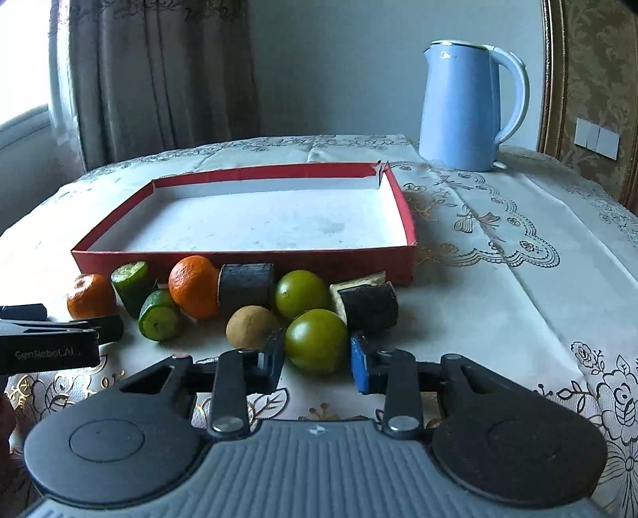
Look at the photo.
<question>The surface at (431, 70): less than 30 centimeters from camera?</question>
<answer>no</answer>
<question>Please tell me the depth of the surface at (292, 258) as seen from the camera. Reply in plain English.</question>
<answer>From where the picture was taken, the surface at (292, 258) is about 19.3 centimeters away.</answer>
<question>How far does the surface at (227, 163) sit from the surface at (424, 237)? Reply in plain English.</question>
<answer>Straight-line distance, the surface at (424, 237) to the surface at (227, 163): 38.5 centimeters.</answer>
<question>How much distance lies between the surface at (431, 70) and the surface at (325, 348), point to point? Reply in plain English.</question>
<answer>As the crow flies, the surface at (431, 70) to the surface at (325, 348) is 50.2 centimeters.</answer>
